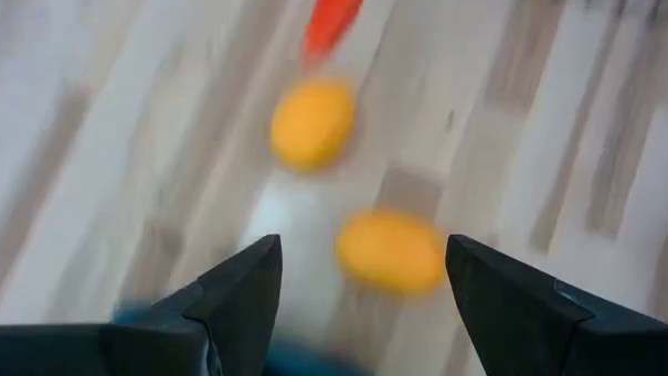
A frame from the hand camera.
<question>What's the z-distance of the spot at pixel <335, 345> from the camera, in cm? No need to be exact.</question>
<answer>Roughly 27 cm from the viewpoint.</answer>
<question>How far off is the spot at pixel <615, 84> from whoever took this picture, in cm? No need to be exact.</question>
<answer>That's 28 cm.</answer>
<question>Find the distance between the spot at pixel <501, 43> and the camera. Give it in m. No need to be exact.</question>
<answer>0.29 m, roughly.</answer>
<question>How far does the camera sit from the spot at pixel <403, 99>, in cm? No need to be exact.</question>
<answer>I'd say 29 cm.</answer>
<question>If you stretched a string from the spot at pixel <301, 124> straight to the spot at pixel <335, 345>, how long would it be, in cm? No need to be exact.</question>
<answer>That's roughly 17 cm.</answer>
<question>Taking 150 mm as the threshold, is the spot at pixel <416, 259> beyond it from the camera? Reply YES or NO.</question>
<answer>YES.</answer>
